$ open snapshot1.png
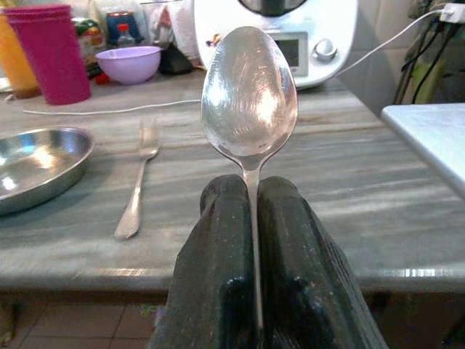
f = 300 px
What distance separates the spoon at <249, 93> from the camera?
~0.120 meters
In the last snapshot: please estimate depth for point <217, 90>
~0.123 meters
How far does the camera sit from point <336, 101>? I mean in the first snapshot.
~0.483 meters
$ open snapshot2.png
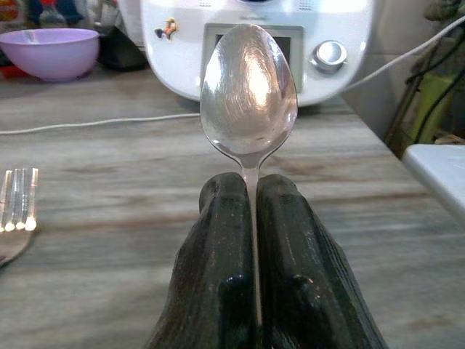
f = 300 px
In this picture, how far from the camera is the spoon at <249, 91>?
~0.120 meters
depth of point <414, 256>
~0.183 meters
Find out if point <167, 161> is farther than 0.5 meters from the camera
No
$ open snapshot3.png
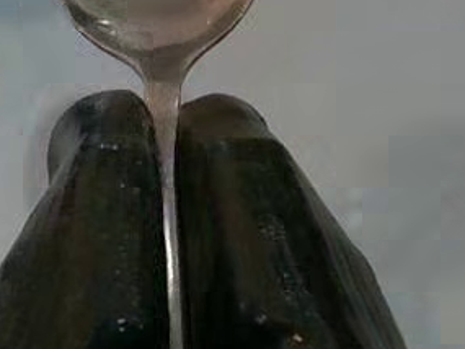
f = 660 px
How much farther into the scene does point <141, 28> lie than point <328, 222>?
~0.040 meters
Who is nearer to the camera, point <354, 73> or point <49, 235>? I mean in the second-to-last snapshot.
Point <49, 235>
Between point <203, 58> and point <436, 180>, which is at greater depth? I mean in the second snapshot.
Point <203, 58>
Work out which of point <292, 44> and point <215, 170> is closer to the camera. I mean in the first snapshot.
Point <215, 170>
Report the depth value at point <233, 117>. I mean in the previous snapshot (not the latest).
~0.121 meters
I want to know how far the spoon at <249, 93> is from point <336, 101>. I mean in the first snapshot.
~0.407 meters
